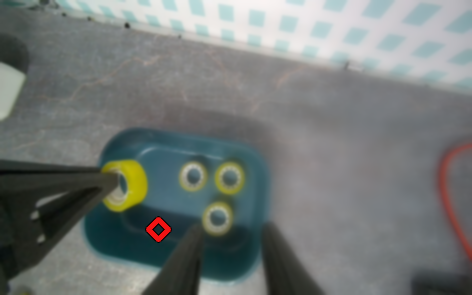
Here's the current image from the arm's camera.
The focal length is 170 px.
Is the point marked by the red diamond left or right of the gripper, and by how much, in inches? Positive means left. 4.8
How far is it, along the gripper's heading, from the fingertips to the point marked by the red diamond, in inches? 4.6
